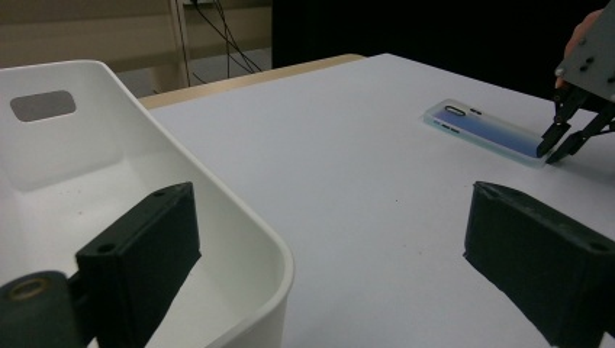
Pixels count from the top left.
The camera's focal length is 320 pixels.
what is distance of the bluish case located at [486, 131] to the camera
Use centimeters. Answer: approx. 40.8 centimeters
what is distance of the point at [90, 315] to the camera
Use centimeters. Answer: approx. 6.0 centimeters
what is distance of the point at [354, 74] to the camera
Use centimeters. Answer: approx. 56.7 centimeters
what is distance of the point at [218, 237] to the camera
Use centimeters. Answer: approx. 16.4 centimeters
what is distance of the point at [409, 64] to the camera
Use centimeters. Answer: approx. 64.4 centimeters
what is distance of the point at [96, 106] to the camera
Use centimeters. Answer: approx. 27.0 centimeters
